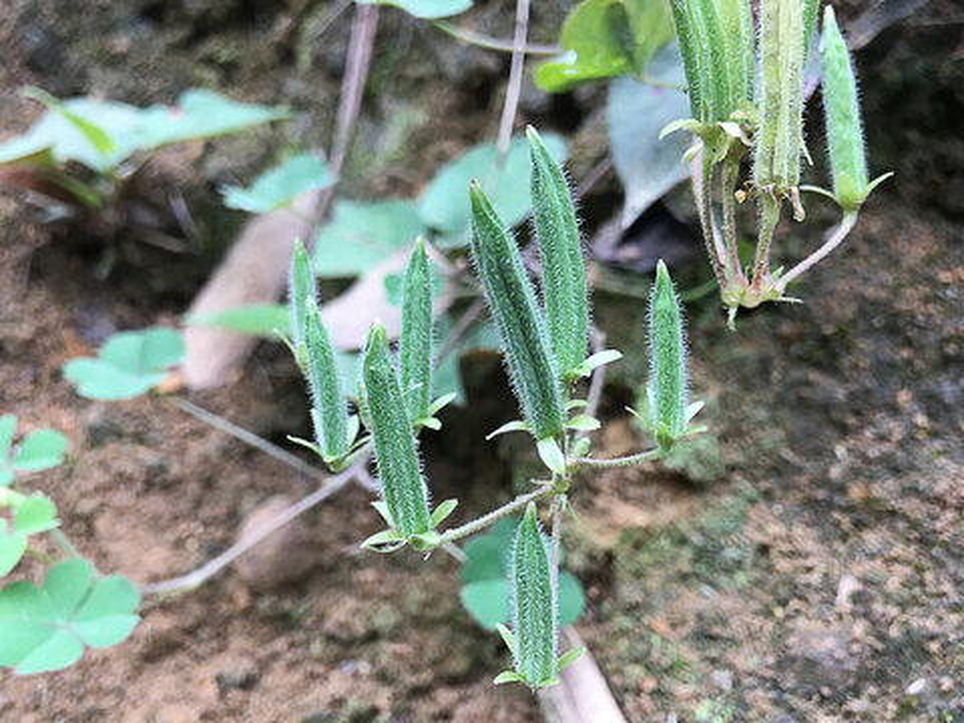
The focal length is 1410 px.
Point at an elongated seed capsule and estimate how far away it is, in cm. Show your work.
Location: (517, 318)
Opposite edges: (474, 183), (553, 434)
Size in the image = sqrt((553 - 474)^2 + (434 - 183)^2) = 263 px
Physical size: about 1.5 cm
Distance = focal length * physical size / size in the image = 1410 * 1.5 / 263 = 8.0 cm
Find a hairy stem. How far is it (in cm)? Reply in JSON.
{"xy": [707, 213], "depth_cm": 8.6}
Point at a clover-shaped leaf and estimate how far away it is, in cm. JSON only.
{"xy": [127, 364], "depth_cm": 11.2}
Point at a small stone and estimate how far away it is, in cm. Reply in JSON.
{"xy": [276, 549], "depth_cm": 10.5}
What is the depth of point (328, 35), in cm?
13.2
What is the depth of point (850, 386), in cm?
10.1
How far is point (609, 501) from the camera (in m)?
0.103
